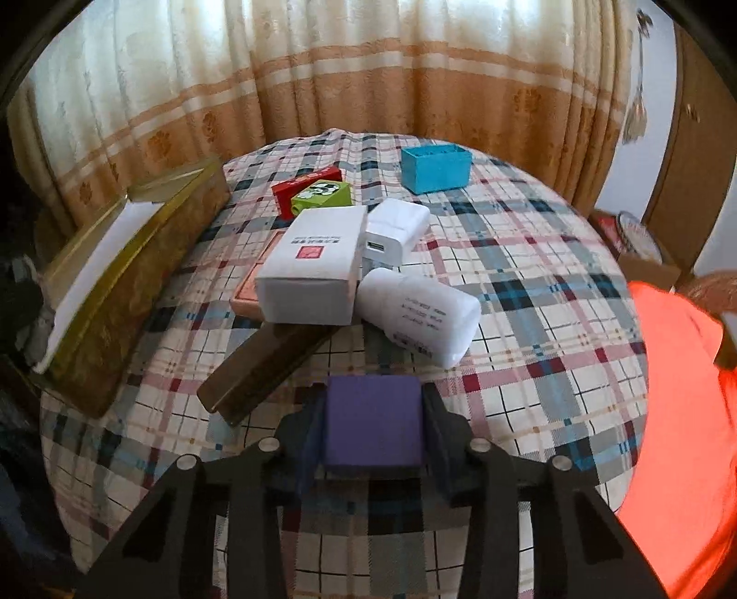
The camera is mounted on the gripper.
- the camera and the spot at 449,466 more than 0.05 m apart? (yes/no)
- Yes.
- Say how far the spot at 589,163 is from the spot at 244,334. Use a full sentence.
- The real-world distance between the spot at 589,163 and the spot at 244,334 is approximately 0.85 m.
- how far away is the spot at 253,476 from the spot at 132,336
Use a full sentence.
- Between the spot at 132,336 and the spot at 253,476, the distance is 0.16 m.
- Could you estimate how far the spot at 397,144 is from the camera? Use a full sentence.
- The estimated depth of the spot at 397,144 from the camera is 0.33 m.
